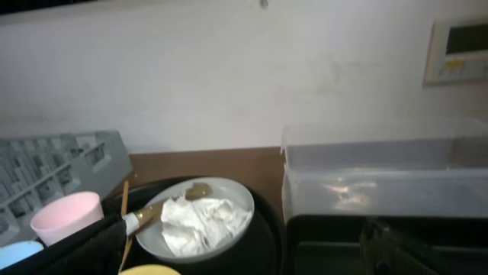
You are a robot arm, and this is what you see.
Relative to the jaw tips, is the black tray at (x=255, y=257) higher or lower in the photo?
Lower.
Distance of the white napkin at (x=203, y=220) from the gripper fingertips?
25.4 centimetres.
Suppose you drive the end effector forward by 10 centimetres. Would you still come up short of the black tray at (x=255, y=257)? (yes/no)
Yes.
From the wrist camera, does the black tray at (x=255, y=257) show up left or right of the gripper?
Right.
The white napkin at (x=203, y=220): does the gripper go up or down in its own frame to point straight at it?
Down.
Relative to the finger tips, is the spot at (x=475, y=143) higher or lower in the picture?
Higher.
